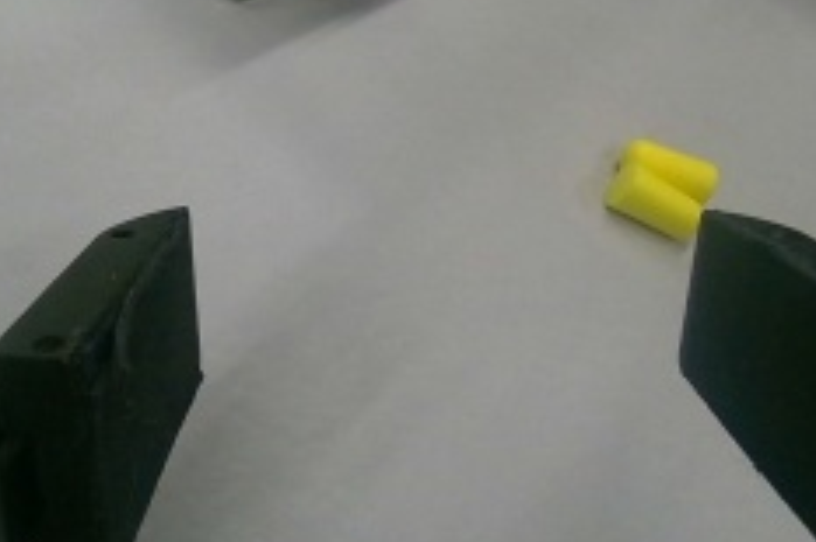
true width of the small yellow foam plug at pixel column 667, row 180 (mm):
23
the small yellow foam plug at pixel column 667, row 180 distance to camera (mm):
198
